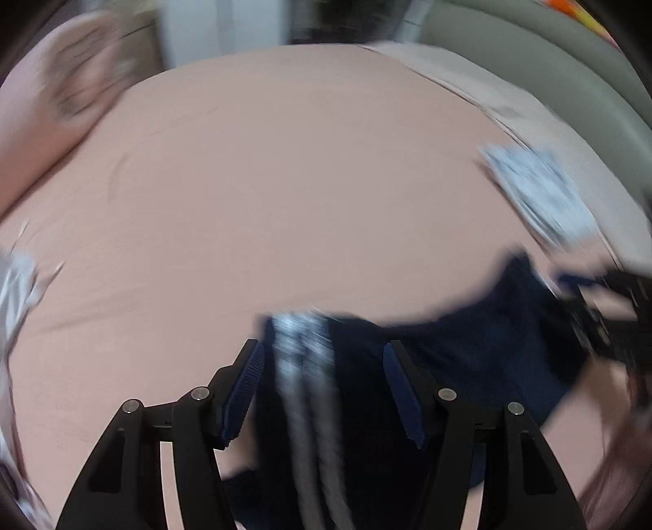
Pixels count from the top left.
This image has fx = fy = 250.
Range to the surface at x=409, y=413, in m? Approximately 0.08 m.
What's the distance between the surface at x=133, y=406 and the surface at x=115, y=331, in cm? Close to 10 cm.
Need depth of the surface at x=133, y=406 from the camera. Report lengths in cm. Looks like 6 cm.
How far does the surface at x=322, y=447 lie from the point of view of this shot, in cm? The camera is 12 cm from the surface at x=322, y=447.
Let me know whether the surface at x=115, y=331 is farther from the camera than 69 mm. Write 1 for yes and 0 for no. 1
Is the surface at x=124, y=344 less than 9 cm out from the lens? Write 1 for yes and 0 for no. 0
